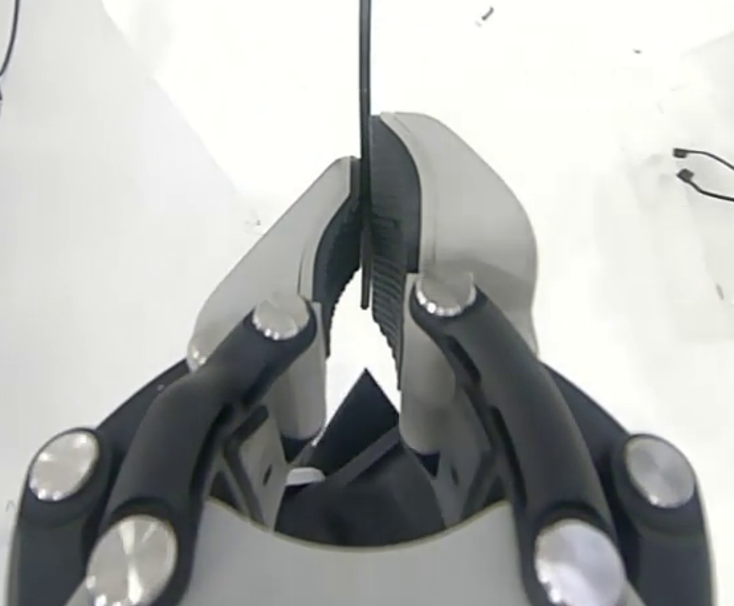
Guess how far point <68, 182> is from the lens. In cm, please.
244
Guess how far point <191, 3> is from the lens. In cm, please.
44
Guess how far point <151, 255> is from the lens. In cm, please.
202
Guess how far point <150, 198> is from the lens. In cm, please.
197
Guess how far point <557, 127> is from the lens. In cm, please.
25
Guess how far point <77, 378> is from the lens. In cm, please.
257
If I'm looking through this camera, how far away is point <575, 133> in cm?
25
